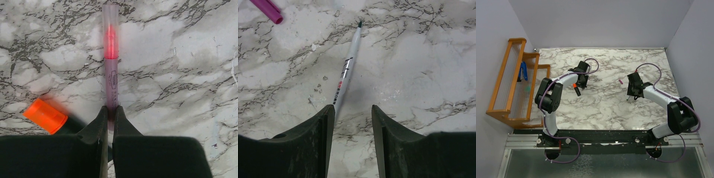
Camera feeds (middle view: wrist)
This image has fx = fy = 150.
(1) How far would I have to move to get from the magenta cap seen at column 268, row 9 to the greyish pen seen at column 346, row 71 in a straight line? Use a full sentence.
Solution: The magenta cap seen at column 268, row 9 and the greyish pen seen at column 346, row 71 sit about 9.9 cm from each other.
(2) how much farther is the greyish pen seen at column 346, row 71 compared to the surface at column 309, row 154
Use a full sentence.
Solution: Along the optical axis, the greyish pen seen at column 346, row 71 is offset behind the surface at column 309, row 154 by 8.9 cm.
(3) From the camera, how far is the magenta cap seen at column 268, row 9? Use a full sentence.
Solution: Measured from the camera, the magenta cap seen at column 268, row 9 is 14.5 cm away.
(4) Looking at this photo, what's the depth of the surface at column 353, row 101? Use a full sentence.
Solution: Seen from the camera, the surface at column 353, row 101 lies at a depth of 18.4 cm.
(5) Estimate the distance that separates the surface at column 307, row 107 and the surface at column 468, row 44. Use a full sentence.
Solution: The actual distance between the surface at column 307, row 107 and the surface at column 468, row 44 is close to 20.9 cm.
(6) which of the surface at column 468, row 44 and the surface at column 395, row 130 does the camera see from farther away
Use a full sentence.
Solution: Comparing the surface at column 395, row 130 and the surface at column 468, row 44, the more distant object is the surface at column 468, row 44.
(7) Between the surface at column 375, row 19 and the surface at column 307, row 107, which is nearer the lens? Use a full sentence.
Solution: Of the surface at column 307, row 107 and the surface at column 375, row 19, nearest the camera position is the surface at column 375, row 19.
